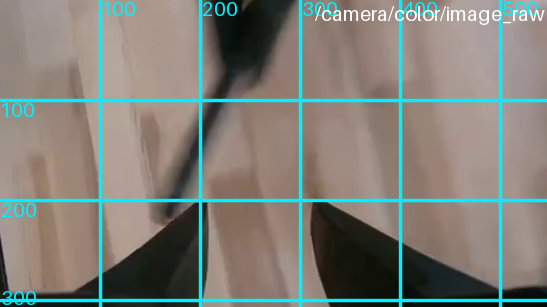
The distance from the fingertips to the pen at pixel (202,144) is 17 centimetres.
